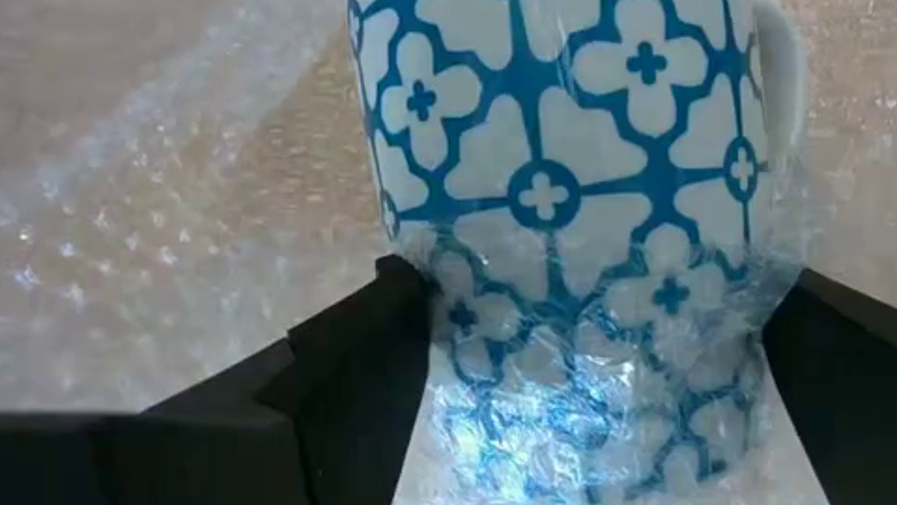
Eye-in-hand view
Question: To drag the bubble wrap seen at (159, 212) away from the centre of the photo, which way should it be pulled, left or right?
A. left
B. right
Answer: A

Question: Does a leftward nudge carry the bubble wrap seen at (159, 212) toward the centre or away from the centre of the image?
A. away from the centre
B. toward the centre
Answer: A

